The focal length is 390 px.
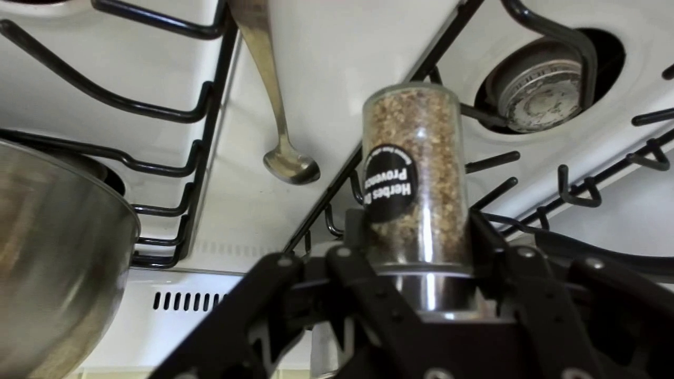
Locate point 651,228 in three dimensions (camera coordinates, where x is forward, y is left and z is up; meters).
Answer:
(0.402, -0.324, -0.039)

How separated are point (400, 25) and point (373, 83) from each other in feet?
0.14

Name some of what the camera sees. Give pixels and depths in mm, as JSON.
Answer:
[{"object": "spoon", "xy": [270, 95], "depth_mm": 233}]

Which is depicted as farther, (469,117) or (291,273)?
(469,117)

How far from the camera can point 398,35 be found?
0.713ft

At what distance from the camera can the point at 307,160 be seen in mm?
287

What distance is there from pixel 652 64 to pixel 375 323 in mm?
299

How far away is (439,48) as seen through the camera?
0.746ft

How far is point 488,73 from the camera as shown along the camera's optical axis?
276mm

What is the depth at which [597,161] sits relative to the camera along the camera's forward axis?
1.186 feet

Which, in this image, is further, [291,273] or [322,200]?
[322,200]

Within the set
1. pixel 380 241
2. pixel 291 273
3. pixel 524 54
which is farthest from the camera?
pixel 524 54

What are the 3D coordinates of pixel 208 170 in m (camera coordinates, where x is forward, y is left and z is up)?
(0.315, 0.108, 0.017)

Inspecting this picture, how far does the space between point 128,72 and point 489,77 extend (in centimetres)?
24.7

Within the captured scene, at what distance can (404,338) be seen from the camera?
79mm

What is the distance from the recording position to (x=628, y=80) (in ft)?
0.91

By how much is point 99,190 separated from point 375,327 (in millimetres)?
241

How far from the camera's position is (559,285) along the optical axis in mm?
101
